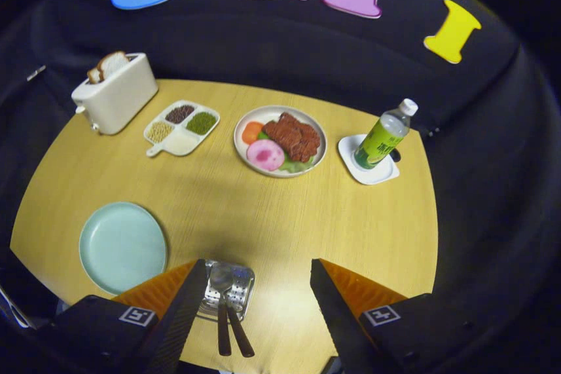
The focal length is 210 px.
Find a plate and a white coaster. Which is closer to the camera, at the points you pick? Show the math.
Plate: at (267, 113), depth ≈ 50.0 cm
White coaster: at (383, 172), depth ≈ 42.0 cm
Compare the depths: 42.0 < 50.0
Closer to the camera: white coaster
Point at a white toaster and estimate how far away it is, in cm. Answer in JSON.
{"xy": [110, 100], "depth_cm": 37.6}
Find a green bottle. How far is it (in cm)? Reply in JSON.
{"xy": [389, 130], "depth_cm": 29.8}
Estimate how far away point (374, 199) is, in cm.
39.9
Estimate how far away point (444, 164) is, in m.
0.584
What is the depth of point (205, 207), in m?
0.383
